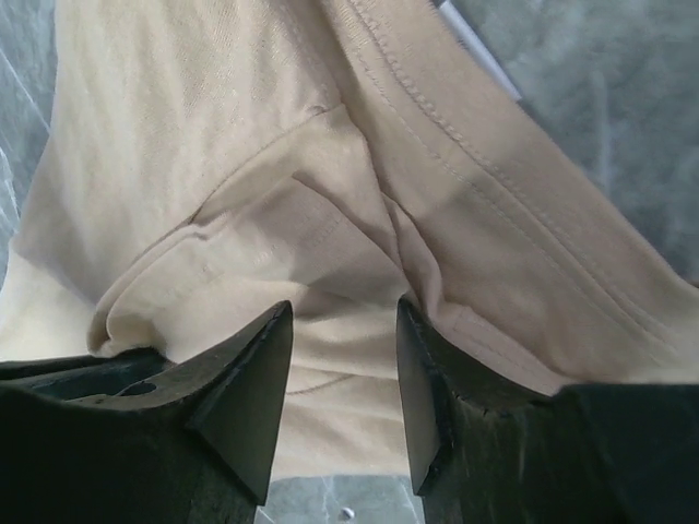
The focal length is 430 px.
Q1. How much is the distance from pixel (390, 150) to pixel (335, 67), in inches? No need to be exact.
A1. 1

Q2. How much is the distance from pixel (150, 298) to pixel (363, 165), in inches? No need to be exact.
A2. 5

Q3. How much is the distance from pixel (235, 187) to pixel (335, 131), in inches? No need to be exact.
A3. 2

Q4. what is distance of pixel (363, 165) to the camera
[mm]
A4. 127

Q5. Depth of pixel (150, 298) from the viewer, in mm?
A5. 200

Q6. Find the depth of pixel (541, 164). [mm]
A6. 111

